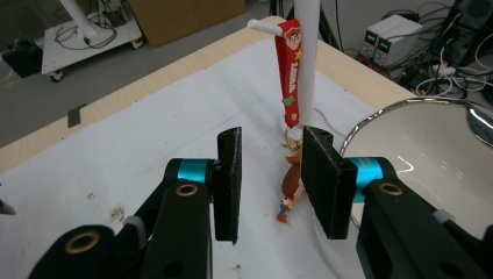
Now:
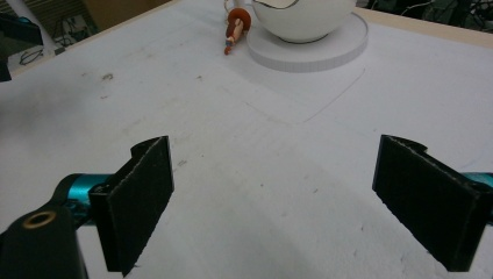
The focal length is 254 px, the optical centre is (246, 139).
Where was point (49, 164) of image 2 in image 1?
out of view
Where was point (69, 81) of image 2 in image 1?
[72, 205]
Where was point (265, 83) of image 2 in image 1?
out of view
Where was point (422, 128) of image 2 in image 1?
out of view
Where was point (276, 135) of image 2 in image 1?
out of view
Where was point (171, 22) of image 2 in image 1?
[207, 107]
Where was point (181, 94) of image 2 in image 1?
out of view
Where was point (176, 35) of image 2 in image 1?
[211, 141]
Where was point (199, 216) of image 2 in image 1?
out of view
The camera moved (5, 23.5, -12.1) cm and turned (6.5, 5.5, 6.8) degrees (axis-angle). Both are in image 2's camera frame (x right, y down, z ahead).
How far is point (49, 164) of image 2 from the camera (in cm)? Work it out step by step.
Same point in image 1: out of view, so can't triangulate
Depth by eye ≈ 27.7 cm
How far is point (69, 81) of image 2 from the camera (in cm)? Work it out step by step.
Same point in image 1: (72, 205)
Lens distortion: small
Corrected for the turn = (72, 205) rotated by (-6.5, -5.5, -6.8) degrees = (37, 268)
Shift in y = 268 − 81 = 187 px
Pixels from centre = 268 − 139 = 129 px
Depth = (focal length × move down − pixels from centre × move ahead) ÷ shift = (254 × 23.5 − 129 × (-12.1)) ÷ 187 = (5969 − (-1560.9)) ÷ 187 = 7529.9 ÷ 187 = 40.3 cm
